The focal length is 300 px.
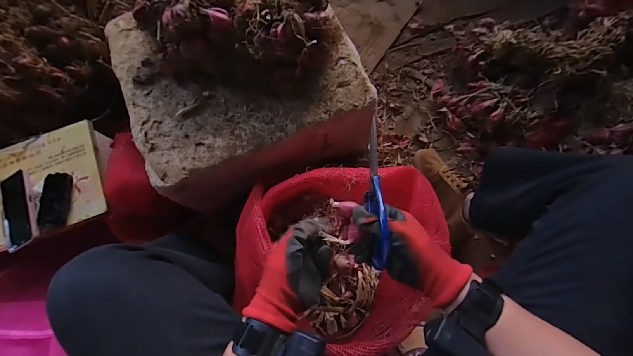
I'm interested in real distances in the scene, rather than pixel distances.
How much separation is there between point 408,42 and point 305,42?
2.146ft

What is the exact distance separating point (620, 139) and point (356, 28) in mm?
794

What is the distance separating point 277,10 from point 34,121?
2.474 feet

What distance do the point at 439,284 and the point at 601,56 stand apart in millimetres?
765

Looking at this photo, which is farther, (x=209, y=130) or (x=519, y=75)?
(x=519, y=75)

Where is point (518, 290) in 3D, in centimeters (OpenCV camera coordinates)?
(24.5, 13.6, 36.4)

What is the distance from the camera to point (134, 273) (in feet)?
1.097

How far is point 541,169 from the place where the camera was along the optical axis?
2.075 feet

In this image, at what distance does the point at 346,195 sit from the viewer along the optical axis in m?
0.505

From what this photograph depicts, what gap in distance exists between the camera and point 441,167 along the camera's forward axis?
77.8 cm

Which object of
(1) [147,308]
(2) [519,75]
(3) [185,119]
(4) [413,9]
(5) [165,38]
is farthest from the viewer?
(4) [413,9]

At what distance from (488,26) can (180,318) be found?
3.399ft

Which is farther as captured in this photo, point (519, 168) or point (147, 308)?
point (519, 168)

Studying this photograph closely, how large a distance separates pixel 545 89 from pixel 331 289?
0.803 m

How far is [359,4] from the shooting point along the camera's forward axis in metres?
1.024

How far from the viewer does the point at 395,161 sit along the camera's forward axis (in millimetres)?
853

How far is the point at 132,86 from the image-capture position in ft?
1.930

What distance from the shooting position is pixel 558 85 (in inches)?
31.24

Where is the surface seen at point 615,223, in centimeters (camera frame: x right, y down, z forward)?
(32.6, 5.0, 32.8)

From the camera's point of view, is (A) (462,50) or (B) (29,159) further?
(A) (462,50)

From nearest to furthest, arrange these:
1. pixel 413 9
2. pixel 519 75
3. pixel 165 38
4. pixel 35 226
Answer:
pixel 165 38 < pixel 35 226 < pixel 519 75 < pixel 413 9

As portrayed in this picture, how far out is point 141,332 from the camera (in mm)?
309

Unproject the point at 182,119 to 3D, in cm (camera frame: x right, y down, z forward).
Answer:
(-25.2, -11.1, 56.5)
